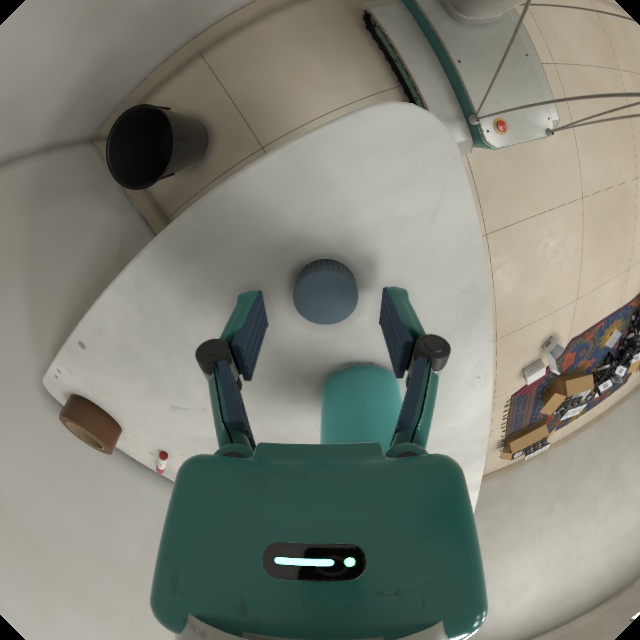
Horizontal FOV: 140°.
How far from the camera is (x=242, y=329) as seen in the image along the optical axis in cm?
11.2

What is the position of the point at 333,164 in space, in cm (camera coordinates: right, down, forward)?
(0.7, -8.3, 12.3)

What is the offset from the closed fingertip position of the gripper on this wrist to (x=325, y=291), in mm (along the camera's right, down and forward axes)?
(2, -16, 17)

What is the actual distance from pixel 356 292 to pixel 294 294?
37mm

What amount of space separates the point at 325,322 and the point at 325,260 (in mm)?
39

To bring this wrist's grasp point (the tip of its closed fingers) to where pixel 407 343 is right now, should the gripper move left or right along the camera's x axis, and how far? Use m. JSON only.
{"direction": "right", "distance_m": 0.034}

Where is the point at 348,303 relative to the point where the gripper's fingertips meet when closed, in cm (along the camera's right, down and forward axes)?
(1.6, -0.9, 2.2)

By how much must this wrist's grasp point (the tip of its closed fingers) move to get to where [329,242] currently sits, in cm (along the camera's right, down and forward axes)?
(0.4, -4.5, 1.5)

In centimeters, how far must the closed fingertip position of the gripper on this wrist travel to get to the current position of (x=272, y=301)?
5.5

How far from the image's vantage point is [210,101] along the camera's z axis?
587 millimetres

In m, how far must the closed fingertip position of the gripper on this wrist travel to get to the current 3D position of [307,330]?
0.058

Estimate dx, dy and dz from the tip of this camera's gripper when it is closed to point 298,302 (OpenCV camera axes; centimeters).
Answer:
(-1.5, -0.9, 2.2)

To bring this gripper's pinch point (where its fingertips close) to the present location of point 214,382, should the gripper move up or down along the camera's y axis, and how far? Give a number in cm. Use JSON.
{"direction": "down", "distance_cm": 2.6}

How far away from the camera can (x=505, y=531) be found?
76.52 inches

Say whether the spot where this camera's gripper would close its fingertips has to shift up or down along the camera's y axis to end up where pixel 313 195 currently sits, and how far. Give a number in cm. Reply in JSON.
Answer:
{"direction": "up", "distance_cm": 6.8}

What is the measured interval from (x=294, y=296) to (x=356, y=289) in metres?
0.037

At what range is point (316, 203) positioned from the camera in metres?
0.137

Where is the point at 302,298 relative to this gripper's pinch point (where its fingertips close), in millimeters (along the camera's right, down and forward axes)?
(-12, -12, 21)

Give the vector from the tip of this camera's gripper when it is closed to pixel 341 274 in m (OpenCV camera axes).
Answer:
(0.011, -0.025, 0.011)

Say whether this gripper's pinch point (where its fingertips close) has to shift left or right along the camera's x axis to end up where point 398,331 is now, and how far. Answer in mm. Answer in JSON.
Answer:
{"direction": "right", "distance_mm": 32}
